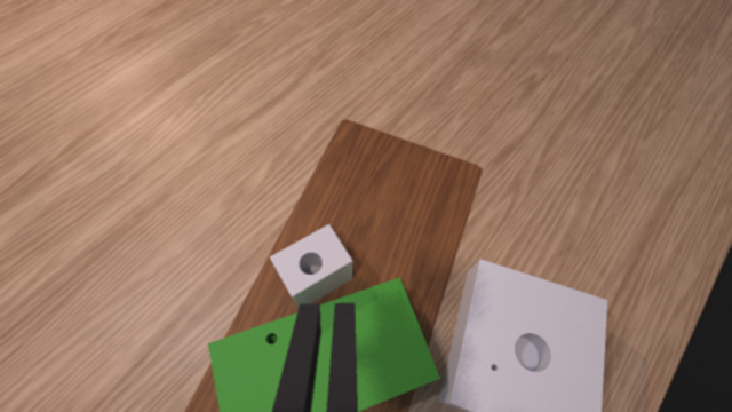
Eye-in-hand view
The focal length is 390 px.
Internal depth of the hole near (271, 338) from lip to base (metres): 0.021 m
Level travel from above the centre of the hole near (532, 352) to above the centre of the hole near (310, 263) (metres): 0.230 m
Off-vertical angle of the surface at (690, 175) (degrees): 90 deg
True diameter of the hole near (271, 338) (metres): 0.011 m
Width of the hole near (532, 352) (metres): 0.035 m
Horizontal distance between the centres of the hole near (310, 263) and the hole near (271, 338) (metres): 0.076 m
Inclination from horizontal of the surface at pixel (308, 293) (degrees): 89 deg
